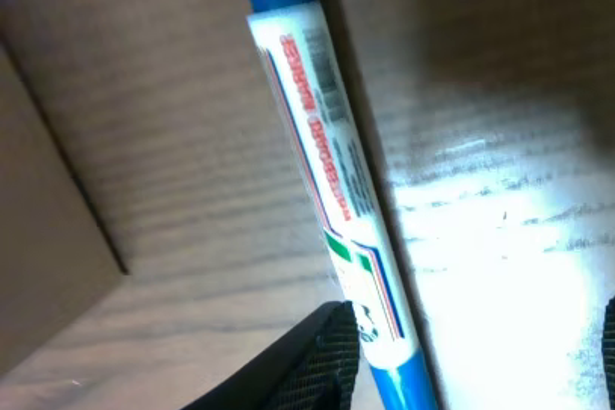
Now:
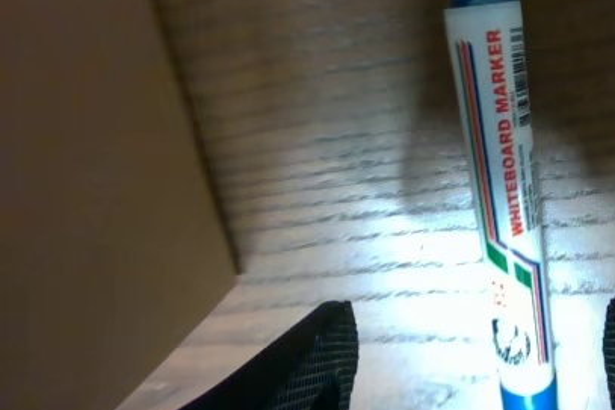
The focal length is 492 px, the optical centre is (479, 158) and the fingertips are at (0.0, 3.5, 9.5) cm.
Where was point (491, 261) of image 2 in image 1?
[332, 250]
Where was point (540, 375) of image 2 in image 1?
[400, 350]
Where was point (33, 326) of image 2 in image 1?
out of view
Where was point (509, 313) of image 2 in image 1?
[357, 295]
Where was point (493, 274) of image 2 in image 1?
[337, 262]
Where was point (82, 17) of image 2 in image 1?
out of view
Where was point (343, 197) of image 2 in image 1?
[207, 197]
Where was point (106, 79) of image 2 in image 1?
out of view
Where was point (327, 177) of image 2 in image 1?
[188, 181]
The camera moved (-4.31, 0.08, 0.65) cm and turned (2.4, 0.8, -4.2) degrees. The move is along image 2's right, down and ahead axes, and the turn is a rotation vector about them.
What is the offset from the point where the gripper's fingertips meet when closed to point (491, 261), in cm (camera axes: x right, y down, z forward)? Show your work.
In image 1: (332, 250)
Lens distortion: small
With the camera's turn undone = (332, 250) rotated by (-2.4, -0.8, 4.2) degrees = (316, 260)
Disparity in x = 316 - 491 = -175 px
Pixels from centre = 316 - 479 = -163 px
Depth = (focal length * move right - pixels from centre * move ahead) / disparity = (492 * (-4.31) - (-163) * 0.65) / (-175) = (-2120.52 - (-105.95)) / (-175) = -2014.57 / (-175) = 11.5 cm
Right of the camera = (x - centre x) * depth / focal length = (491 - 479) * 11.5 / 492 = 0.3 cm
Down from the camera = (y - centre y) * depth / focal length = (261 - 158) * 11.5 / 492 = 2.4 cm
Offset = (right, down, depth) - fingertips = (0.3, 2.4, 11.5) - (0.0, 3.5, 9.5) = (0.3, -1.1, 2.0) cm
Between the fingers? no
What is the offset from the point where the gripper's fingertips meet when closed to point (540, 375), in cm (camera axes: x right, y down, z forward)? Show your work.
In image 1: (400, 350)
Lens distortion: small
With the camera's turn undone = (400, 350) rotated by (-2.4, -0.8, 4.2) degrees = (377, 368)
Disparity in x = 377 - 540 = -163 px
Pixels from centre = 377 - 479 = -102 px
Depth = (focal length * move right - pixels from centre * move ahead) / disparity = (492 * (-4.31) - (-102) * 0.65) / (-163) = (-2120.52 - (-66.3)) / (-163) = -2054.22 / (-163) = 12.6 cm
Right of the camera = (x - centre x) * depth / focal length = (540 - 479) * 12.6 / 492 = 1.6 cm
Down from the camera = (y - centre y) * depth / focal length = (375 - 158) * 12.6 / 492 = 5.6 cm
Offset = (right, down, depth) - fingertips = (1.6, 5.6, 12.6) - (0.0, 3.5, 9.5) = (1.6, 2.1, 3.1) cm
Between the fingers? no
